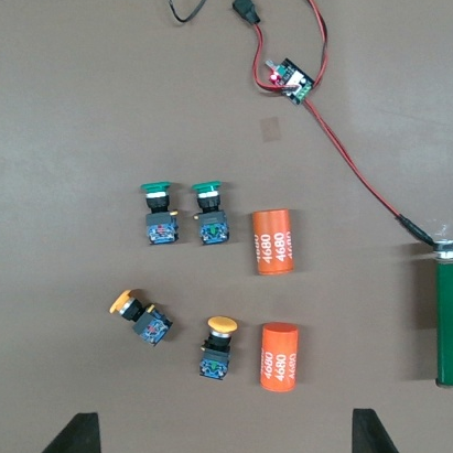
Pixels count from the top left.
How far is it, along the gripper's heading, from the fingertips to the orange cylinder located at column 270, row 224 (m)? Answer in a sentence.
The approach depth from the fingertips to the orange cylinder located at column 270, row 224 is about 0.37m.
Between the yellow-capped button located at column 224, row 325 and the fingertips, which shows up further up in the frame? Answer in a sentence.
The yellow-capped button located at column 224, row 325 is further up in the frame.
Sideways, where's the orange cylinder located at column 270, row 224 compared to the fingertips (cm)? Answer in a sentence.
The arm's lateral step to align the jaws with the orange cylinder located at column 270, row 224 is 3cm right.
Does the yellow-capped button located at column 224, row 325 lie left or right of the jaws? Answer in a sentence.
The lateral correction needed for the yellow-capped button located at column 224, row 325 is to the left.
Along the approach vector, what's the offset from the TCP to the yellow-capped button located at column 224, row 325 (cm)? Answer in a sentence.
Measured along the approach axis, the fingertips are short of the yellow-capped button located at column 224, row 325 by 39cm.
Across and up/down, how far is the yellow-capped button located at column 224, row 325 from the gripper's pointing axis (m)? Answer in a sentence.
The in-plane displacement from the gripper axis to the yellow-capped button located at column 224, row 325 amounts to 0.03m left and 0.06m down.
